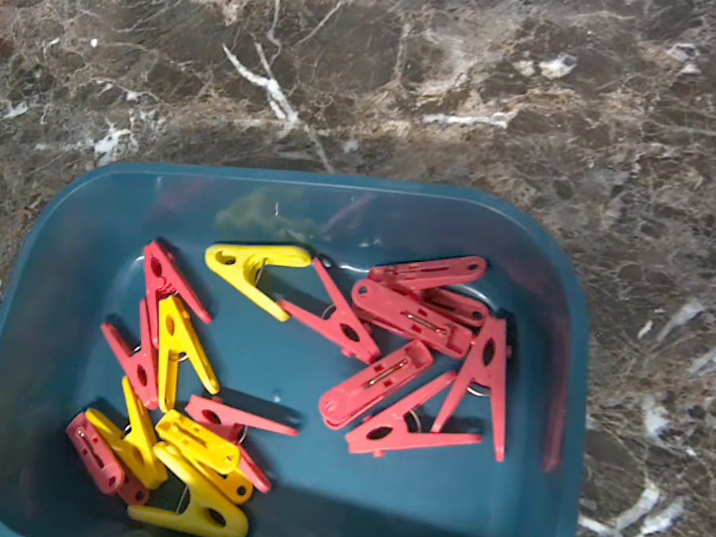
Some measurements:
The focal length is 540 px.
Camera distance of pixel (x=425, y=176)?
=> 29.7 centimeters
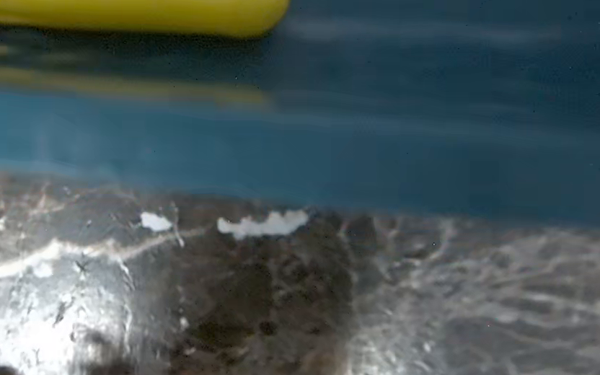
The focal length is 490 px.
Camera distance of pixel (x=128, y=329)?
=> 10.2 centimeters
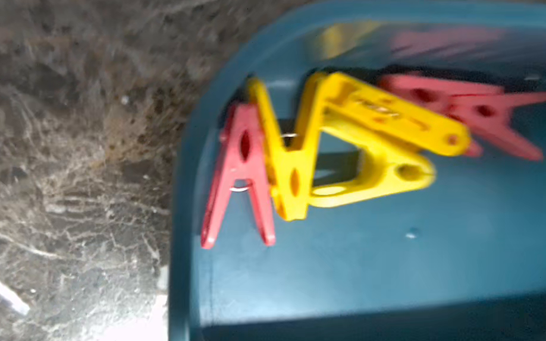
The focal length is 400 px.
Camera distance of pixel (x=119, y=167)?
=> 15.4 centimeters
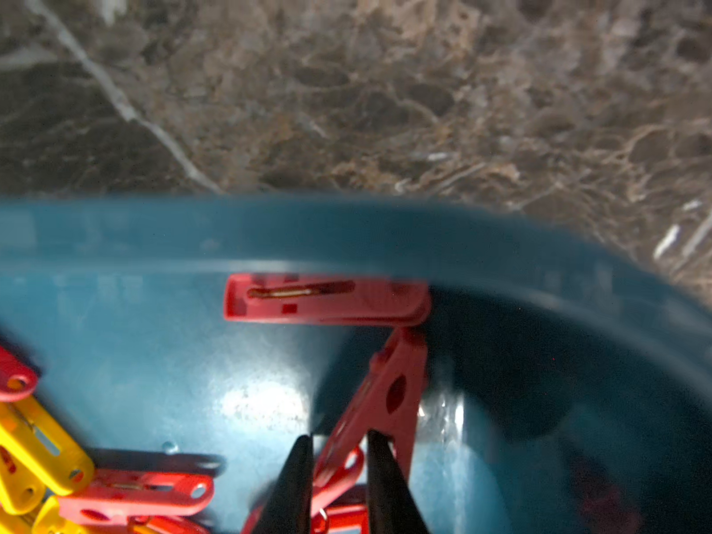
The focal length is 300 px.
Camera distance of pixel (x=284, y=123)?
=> 8.4 centimeters
